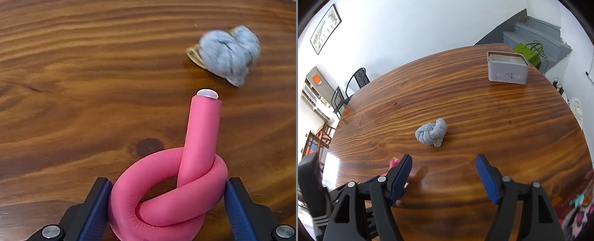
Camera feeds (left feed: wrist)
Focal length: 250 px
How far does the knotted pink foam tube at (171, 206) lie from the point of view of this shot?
4.1 in.
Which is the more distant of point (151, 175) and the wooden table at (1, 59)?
The wooden table at (1, 59).
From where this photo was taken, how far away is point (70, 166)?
5.8 in.
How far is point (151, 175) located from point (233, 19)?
8.1 in.
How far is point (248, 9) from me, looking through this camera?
10.3 in.
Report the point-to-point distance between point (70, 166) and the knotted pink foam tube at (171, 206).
2.9 in.
